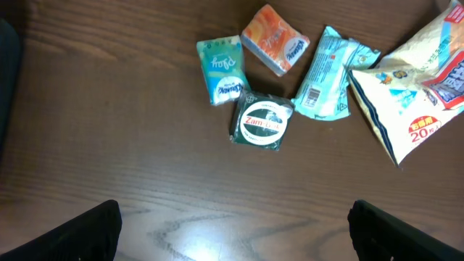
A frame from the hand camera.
Operator: Is the orange pack on the gripper's right or left side?
Robot: Right.
Operator: What's the move from fingertips to the teal packet, per gripper axis (cm)?
Robot: Right 11.7 cm, up 0.8 cm, forward 22.4 cm.
Operator: Does the end effector have to travel left to line up with the round tin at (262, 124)? (Y/N)
Robot: N.
Operator: wrist cam: the orange pack above or below the jaws' center line, how far
Use cm.
Robot: Up 4.6 cm.
Operator: Going 9.6 cm along the direction the fingers point: short of the round tin still? (Y/N)
Robot: Y.
